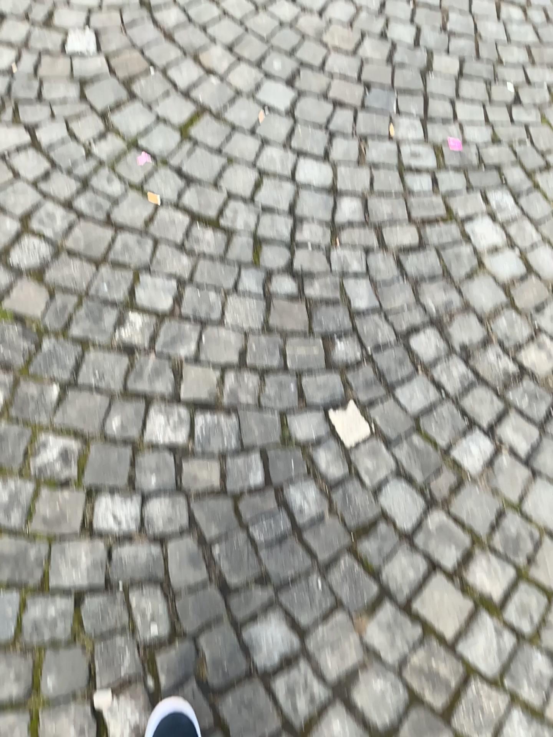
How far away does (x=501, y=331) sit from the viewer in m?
1.53

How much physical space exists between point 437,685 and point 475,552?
27 cm

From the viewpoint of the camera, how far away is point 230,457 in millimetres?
1308

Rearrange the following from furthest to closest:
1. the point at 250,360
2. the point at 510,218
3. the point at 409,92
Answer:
the point at 409,92
the point at 510,218
the point at 250,360

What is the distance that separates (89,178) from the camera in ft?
5.25

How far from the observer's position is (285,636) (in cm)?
117

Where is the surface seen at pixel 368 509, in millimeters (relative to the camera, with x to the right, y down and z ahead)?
(197, 313, 1291)

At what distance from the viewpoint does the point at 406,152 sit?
1757mm

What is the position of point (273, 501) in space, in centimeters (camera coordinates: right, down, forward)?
(0, 29, 128)

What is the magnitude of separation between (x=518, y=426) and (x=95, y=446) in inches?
37.7

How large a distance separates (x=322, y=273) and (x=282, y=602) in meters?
0.79

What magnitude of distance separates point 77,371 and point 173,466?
1.01 feet

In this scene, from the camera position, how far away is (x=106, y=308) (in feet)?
4.72

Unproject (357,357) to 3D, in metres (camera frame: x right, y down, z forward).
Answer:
(0.19, -0.01, 1.45)

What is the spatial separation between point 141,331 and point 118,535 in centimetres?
47

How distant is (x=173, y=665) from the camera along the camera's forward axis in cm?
112

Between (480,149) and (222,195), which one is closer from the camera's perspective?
(222,195)

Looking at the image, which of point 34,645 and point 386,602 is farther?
point 386,602

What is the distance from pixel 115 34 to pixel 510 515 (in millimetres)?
1704

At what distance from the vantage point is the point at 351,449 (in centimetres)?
135

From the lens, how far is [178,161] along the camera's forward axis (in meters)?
1.65

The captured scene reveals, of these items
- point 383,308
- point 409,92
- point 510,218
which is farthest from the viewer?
point 409,92

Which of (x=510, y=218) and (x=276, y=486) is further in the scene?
(x=510, y=218)
